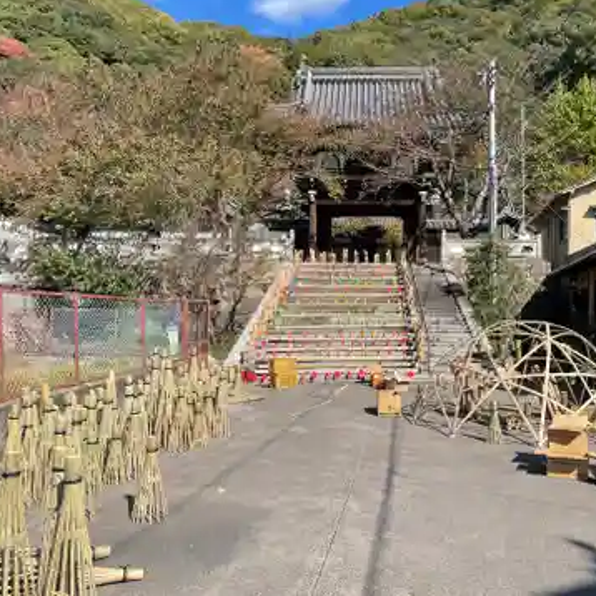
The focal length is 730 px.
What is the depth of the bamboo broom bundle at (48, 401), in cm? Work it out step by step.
Endpoints: (47, 383), (49, 420)
Physical size ~ 36.9 cm
Apparent size = sqrt((49 - 47)**2 + (420 - 383)**2) = 37 px
Depth = focal length * physical size / apparent size = 730 * 36.9 / 37 = 728.0 cm
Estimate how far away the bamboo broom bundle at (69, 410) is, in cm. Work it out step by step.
Endpoints: (69, 390), (69, 425)
Physical size ~ 33.1 cm
Apparent size = 425 - 390 = 35 px
Depth = focal length * physical size / apparent size = 730 * 33.1 / 35 = 690.4 cm
